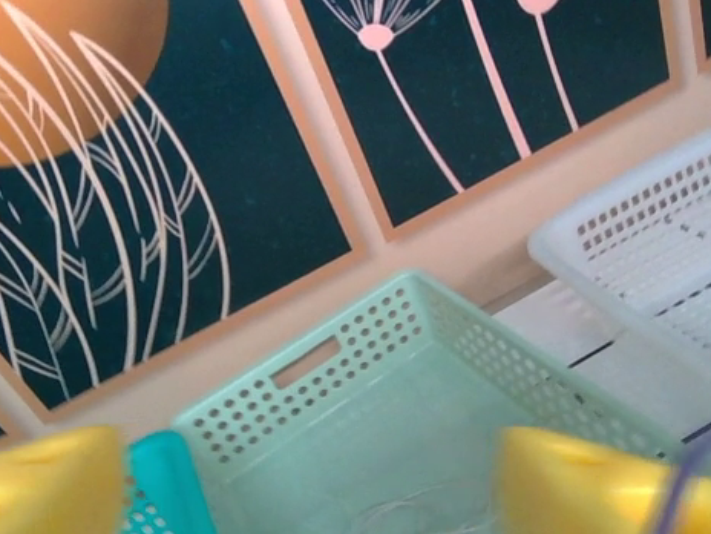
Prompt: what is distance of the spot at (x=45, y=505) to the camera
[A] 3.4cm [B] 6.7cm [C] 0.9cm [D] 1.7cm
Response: B

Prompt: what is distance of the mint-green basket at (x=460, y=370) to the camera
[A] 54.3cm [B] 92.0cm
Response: A

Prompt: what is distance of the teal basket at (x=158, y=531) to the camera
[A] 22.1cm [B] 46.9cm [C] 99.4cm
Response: B

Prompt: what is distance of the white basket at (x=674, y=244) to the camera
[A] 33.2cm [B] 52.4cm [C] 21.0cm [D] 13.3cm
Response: B

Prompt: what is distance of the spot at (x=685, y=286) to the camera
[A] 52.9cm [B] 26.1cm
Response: A

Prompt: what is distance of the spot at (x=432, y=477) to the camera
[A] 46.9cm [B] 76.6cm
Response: A

